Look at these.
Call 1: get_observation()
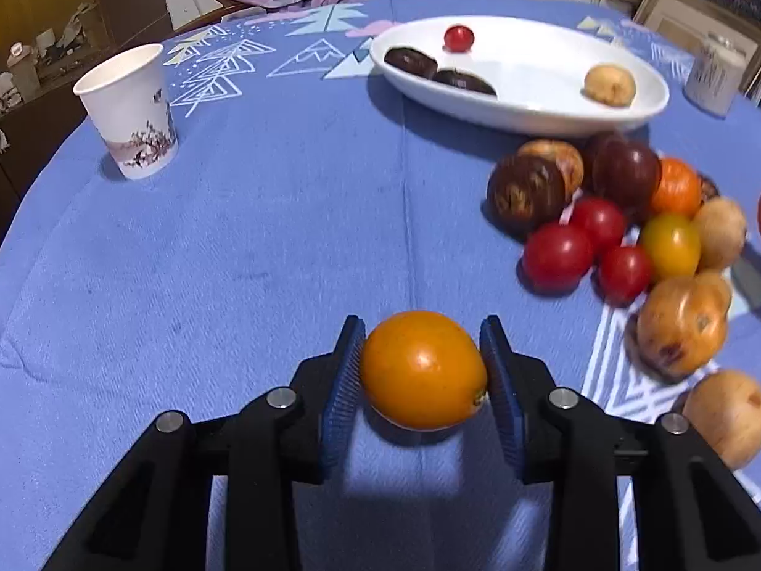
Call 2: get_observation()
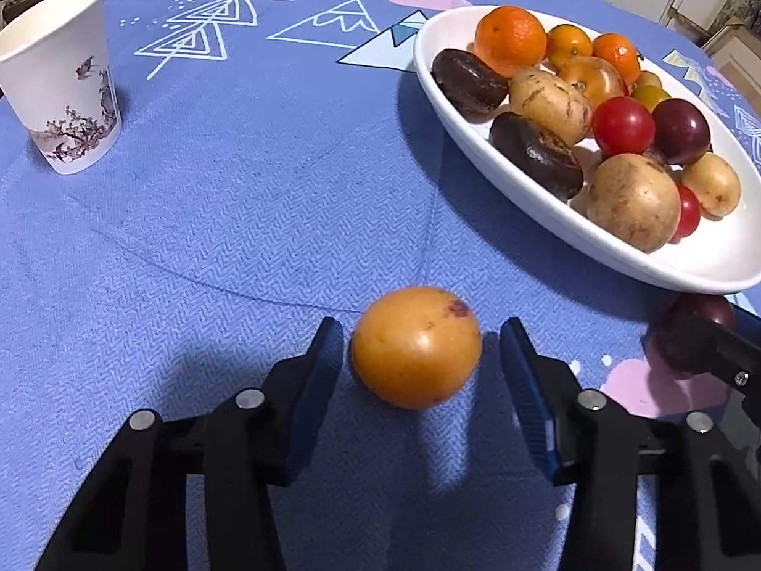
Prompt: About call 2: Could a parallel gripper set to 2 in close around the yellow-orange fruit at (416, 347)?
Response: Yep.

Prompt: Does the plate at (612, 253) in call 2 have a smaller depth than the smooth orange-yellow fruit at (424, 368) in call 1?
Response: Nope.

